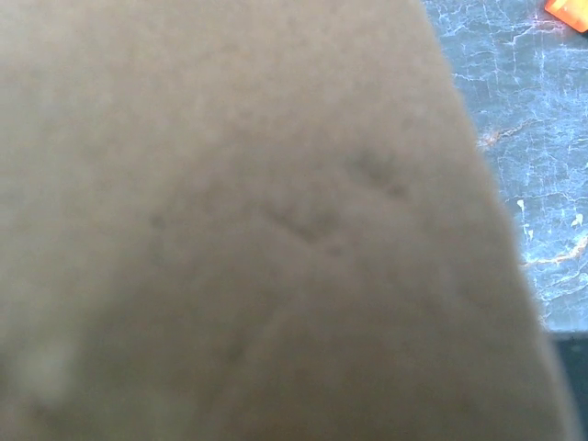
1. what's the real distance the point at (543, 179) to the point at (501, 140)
Approx. 1.8 inches.
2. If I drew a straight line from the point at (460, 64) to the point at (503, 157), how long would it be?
Approx. 3.1 inches.
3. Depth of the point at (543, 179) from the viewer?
Approx. 10.8 inches.
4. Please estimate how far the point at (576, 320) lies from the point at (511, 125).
Approx. 6.5 inches.
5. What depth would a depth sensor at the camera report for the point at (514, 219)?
Approx. 10.9 inches.
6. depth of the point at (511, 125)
Approx. 10.7 inches.
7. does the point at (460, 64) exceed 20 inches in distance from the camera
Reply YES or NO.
NO.
